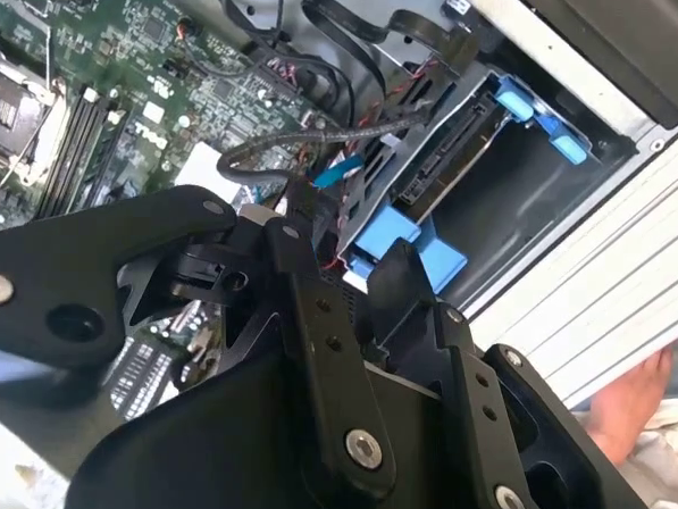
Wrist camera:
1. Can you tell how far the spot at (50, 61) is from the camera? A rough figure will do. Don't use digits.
thirty-one centimetres
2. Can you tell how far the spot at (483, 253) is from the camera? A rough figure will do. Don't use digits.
twenty-five centimetres
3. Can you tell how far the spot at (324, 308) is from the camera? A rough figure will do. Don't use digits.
nine centimetres
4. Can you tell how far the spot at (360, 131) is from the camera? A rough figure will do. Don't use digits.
twenty-two centimetres
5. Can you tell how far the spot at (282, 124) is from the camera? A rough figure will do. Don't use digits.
thirty-three centimetres
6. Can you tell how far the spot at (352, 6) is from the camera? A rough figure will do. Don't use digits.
twenty-two centimetres
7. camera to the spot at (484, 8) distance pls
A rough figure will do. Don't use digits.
sixteen centimetres
